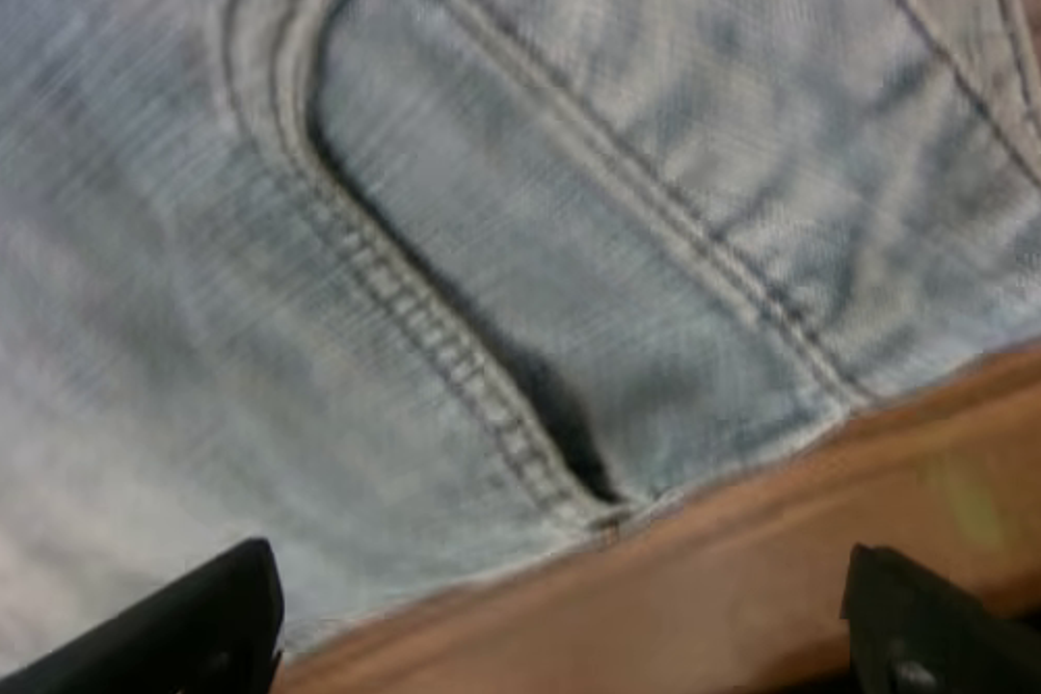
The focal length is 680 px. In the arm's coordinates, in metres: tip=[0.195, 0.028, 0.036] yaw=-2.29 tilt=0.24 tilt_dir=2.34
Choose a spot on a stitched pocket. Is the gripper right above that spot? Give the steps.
Stitched pocket: pixel (603, 225)
Where the gripper would land: (583, 352)
Error right in the image: about 0.003 m
Error up in the image: about 0.028 m
Image right, in the arm's axes = (cos(yaw), sin(yaw)) = (cos(-2.29), sin(-2.29)) = (-0.659, -0.752)
Image up, in the arm's axes = (-sin(yaw), cos(yaw)) = (0.752, -0.659)
Move = error right * image right + error up * image up = 0.003 * (-0.659, -0.752) + 0.028 * (0.752, -0.659) = (0.019, -0.021) m
Goal = tip + move = (0.195, 0.028) + (0.019, -0.021) = (0.214, 0.007) m
Length of the move = sqrt(0.019^2 + (-0.021)^2) = 0.028 m
Lined up (within 0.02 m)? 0.028 >= 0.02, so no
